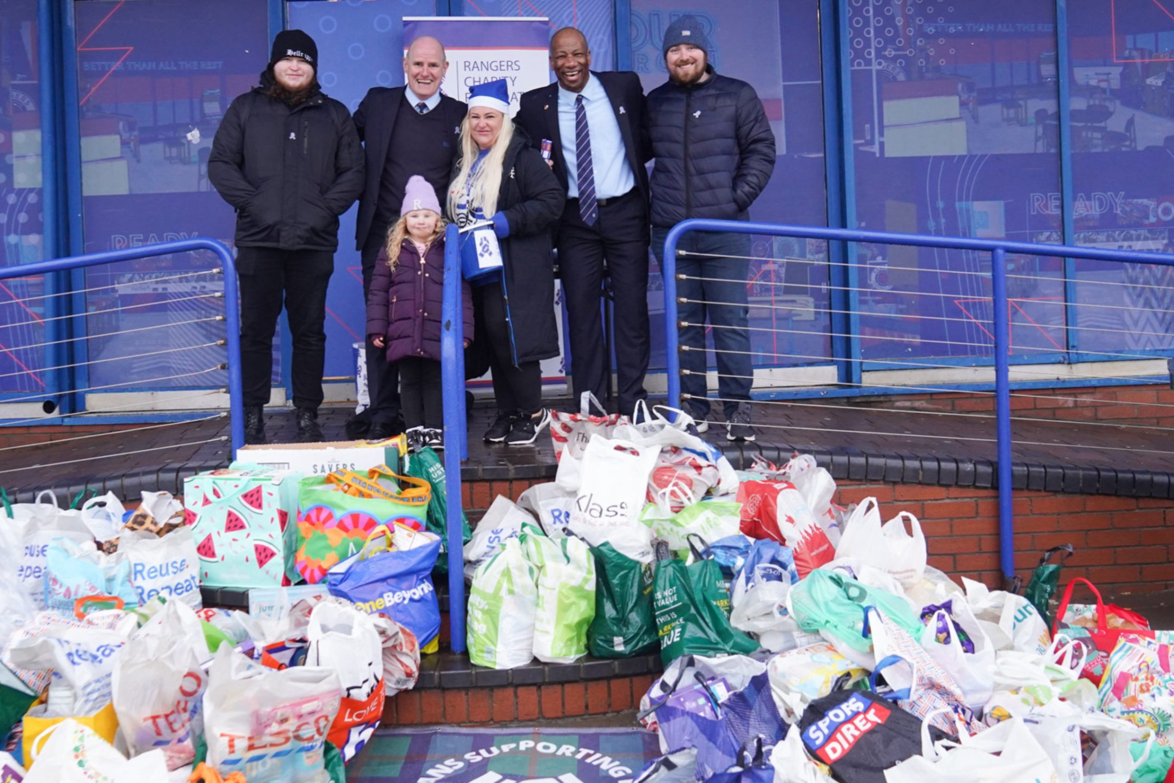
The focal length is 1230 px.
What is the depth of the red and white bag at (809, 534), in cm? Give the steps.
Opposite edges: (781, 490), (819, 567)
Actual span: about 32.1 cm
Span in the image = sqrt((819 - 781)^2 + (567 - 490)^2) = 86 px
Distance = focal length * actual span / span in the image = 1230 * 32.1 / 86 = 459.1 cm
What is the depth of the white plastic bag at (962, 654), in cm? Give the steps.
Opposite edges: (927, 606), (988, 700)
Actual span: about 34.1 cm
Span in the image = sqrt((988 - 927)^2 + (700 - 606)^2) = 112 px
Distance = focal length * actual span / span in the image = 1230 * 34.1 / 112 = 374.5 cm
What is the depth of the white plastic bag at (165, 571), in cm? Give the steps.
Opposite edges: (186, 525), (186, 603)
Actual span: about 28.0 cm
Span in the image = 603 - 525 = 78 px
Distance = focal length * actual span / span in the image = 1230 * 28.0 / 78 = 441.5 cm
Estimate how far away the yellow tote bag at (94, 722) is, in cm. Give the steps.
Opposite edges: (22, 738), (116, 733)
Actual span: about 25.9 cm
Span in the image = sqrt((116 - 22)^2 + (738 - 733)^2) = 94 px
Distance = focal length * actual span / span in the image = 1230 * 25.9 / 94 = 338.9 cm
